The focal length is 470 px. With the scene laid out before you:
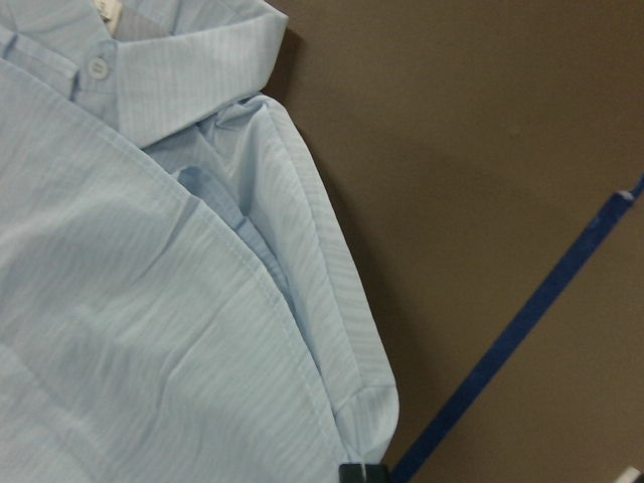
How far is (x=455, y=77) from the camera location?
0.772 feet

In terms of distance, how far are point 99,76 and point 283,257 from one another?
5.77 inches

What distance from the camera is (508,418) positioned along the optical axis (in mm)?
233

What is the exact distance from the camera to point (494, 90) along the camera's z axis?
9.10 inches

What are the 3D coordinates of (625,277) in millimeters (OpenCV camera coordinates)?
(143, 18, 220)

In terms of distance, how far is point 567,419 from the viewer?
0.227 m

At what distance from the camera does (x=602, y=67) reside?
220 millimetres

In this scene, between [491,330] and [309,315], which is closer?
[309,315]

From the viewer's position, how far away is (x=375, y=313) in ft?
0.808

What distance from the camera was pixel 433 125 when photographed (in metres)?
0.238

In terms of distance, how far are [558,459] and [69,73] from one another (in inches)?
12.81

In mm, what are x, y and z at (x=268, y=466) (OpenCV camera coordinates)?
(-25, 104, 214)

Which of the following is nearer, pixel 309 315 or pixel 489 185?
pixel 309 315

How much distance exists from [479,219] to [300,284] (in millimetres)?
98

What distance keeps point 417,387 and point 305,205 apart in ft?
0.373

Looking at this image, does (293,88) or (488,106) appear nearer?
(488,106)

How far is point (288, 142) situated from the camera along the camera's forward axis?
0.228 meters

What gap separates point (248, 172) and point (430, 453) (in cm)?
17.4

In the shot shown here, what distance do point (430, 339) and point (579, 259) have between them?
0.268 ft

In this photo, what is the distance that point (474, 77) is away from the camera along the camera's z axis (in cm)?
23.3

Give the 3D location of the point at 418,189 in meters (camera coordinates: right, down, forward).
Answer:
(0.049, -0.026, 0.240)
